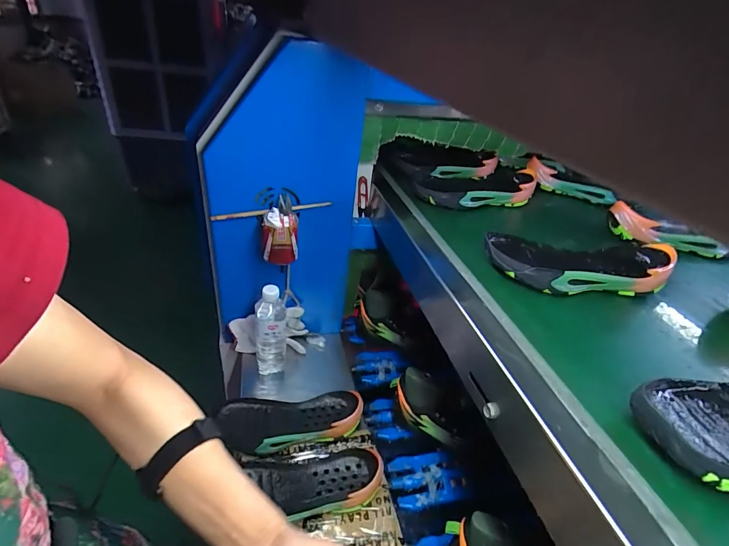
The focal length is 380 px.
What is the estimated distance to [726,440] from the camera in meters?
0.338

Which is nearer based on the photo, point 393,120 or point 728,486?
point 728,486

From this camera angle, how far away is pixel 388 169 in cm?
84.5

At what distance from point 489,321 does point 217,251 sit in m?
0.570

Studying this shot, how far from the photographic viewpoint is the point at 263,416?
2.388 ft

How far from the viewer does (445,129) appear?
766 mm

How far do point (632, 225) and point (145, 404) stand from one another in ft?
2.620

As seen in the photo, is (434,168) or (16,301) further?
(434,168)

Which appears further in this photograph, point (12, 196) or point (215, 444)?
point (215, 444)

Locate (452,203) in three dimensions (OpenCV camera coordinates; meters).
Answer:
(0.169, -0.134, 0.732)

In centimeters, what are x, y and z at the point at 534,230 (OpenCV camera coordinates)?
(38.6, -9.7, 86.6)

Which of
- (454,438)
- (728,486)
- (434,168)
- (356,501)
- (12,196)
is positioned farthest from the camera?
(434,168)

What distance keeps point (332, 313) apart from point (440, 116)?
1.822ft

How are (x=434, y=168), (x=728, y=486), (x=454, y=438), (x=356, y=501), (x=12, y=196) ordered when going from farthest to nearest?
1. (x=434, y=168)
2. (x=454, y=438)
3. (x=356, y=501)
4. (x=728, y=486)
5. (x=12, y=196)

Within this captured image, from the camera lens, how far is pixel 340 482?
62.5 centimetres

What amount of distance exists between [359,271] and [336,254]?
7.4 centimetres

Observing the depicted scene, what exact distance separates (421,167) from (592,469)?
0.661 metres

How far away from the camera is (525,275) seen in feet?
1.702

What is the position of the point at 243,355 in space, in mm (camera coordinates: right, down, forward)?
(-274, 186, 863)

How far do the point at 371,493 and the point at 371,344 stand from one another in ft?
1.322

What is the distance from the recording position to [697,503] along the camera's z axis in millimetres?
313

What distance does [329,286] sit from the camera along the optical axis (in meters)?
0.979

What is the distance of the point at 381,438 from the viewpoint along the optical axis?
0.772m
